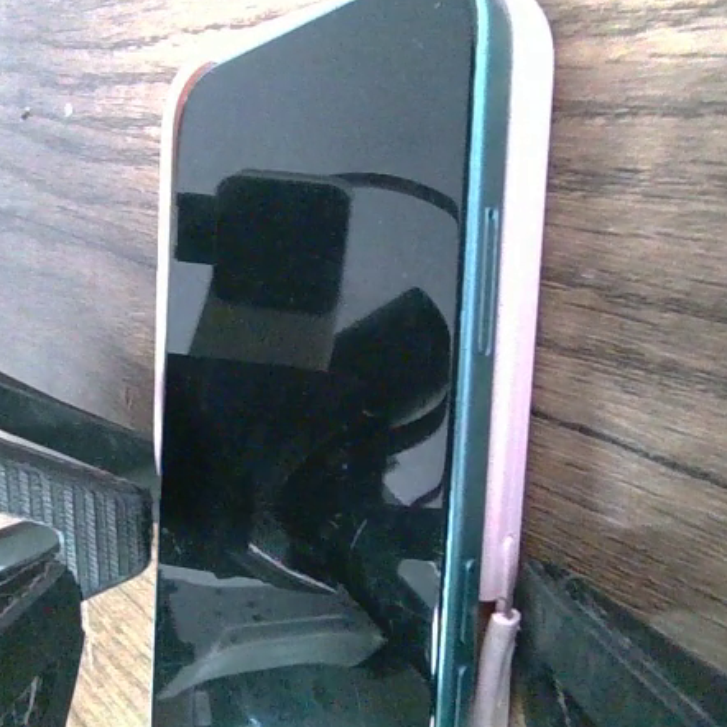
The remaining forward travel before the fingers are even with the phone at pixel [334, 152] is 0.030 metres.
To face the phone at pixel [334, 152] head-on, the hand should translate 0.005 metres right and 0.060 metres up.
